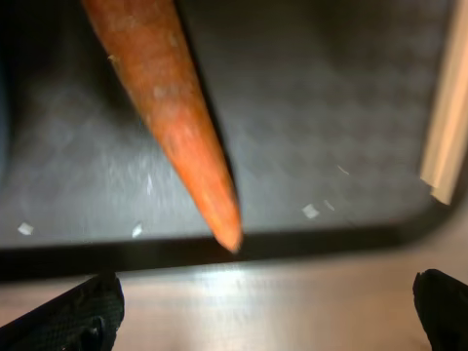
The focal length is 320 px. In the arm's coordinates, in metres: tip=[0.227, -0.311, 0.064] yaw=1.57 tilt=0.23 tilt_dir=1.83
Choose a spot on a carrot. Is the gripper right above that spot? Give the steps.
Carrot: at (137, 28)
Spot straight below the gripper: (238, 204)
Gap right in the image ≈ -0.032 m
Gap up in the image ≈ 0.072 m
Image right, in the arm's axes = (cos(yaw), sin(yaw)) = (cos(1.57), sin(1.57)) = (0.001, 1.000)
Image up, in the arm's axes = (-sin(yaw), cos(yaw)) = (-1.000, 0.001)
Move = gap right * image right + gap up * image up = -0.032 * (0.001, 1.000) + 0.072 * (-1.000, 0.001) = (-0.072, -0.032) m
Goal = tip + move = (0.227, -0.311) + (-0.072, -0.032) = (0.155, -0.343) m
Distance to move = sqrt((-0.072)^2 + (-0.032)^2) = 0.079 m
Lined up (within 0.02 m)? 0.079 >= 0.02, so no
